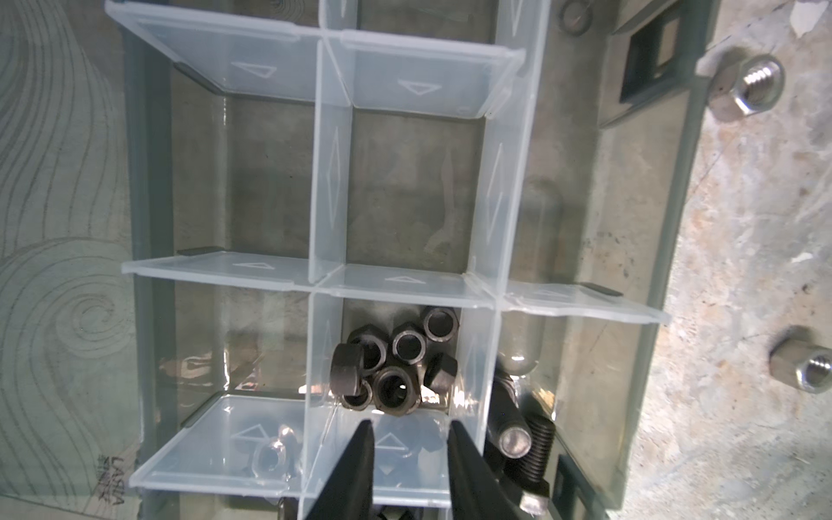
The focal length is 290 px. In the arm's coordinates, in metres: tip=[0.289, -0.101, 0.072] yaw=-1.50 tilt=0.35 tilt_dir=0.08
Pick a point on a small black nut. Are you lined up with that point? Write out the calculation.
Small black nut: at (368, 334)
Going straight down, the gripper lands at: (408, 360)
Gap right in the picture: about -0.020 m
Gap up in the picture: about 0.012 m
Picture right, in the arm's axes = (cos(yaw), sin(yaw)) = (cos(-1.50), sin(-1.50)) = (0.071, -0.997)
Picture up, in the arm's axes = (-sin(yaw), cos(yaw)) = (0.997, 0.071)
Move = gap right * picture right + gap up * picture up = -0.020 * (0.071, -0.997) + 0.012 * (0.997, 0.071) = (0.011, 0.021) m
New position = tip + move = (0.289, -0.101) + (0.011, 0.021) = (0.300, -0.080) m
Length of the move = sqrt(0.011^2 + 0.021^2) = 0.024 m
Lined up (within 0.02 m)? 0.024 >= 0.02, so no
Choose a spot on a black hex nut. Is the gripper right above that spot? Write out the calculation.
Black hex nut: at (348, 356)
Going straight down, the gripper lands at: (408, 360)
Gap right in the picture: about -0.027 m
Gap up in the picture: about 0.009 m
Picture right, in the arm's axes = (cos(yaw), sin(yaw)) = (cos(-1.50), sin(-1.50)) = (0.071, -0.997)
Picture up, in the arm's axes = (-sin(yaw), cos(yaw)) = (0.997, 0.071)
Move = gap right * picture right + gap up * picture up = -0.027 * (0.071, -0.997) + 0.009 * (0.997, 0.071) = (0.007, 0.028) m
New position = tip + move = (0.289, -0.101) + (0.007, 0.028) = (0.296, -0.073) m
Length of the move = sqrt(0.007^2 + 0.028^2) = 0.029 m
Lined up (within 0.02 m)? 0.029 >= 0.02, so no
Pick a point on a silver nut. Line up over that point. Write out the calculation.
Silver nut: at (746, 87)
Going straight down, the gripper lands at: (408, 360)
Gap right in the picture: about 0.159 m
Gap up in the picture: about 0.122 m
Picture right, in the arm's axes = (cos(yaw), sin(yaw)) = (cos(-1.50), sin(-1.50)) = (0.071, -0.997)
Picture up, in the arm's axes = (-sin(yaw), cos(yaw)) = (0.997, 0.071)
Move = gap right * picture right + gap up * picture up = 0.159 * (0.071, -0.997) + 0.122 * (0.997, 0.071) = (0.133, -0.150) m
New position = tip + move = (0.289, -0.101) + (0.133, -0.150) = (0.422, -0.251) m
Length of the move = sqrt(0.133^2 + (-0.150)^2) = 0.200 m
Lined up before the move (within 0.02 m)? 0.200 >= 0.02, so no
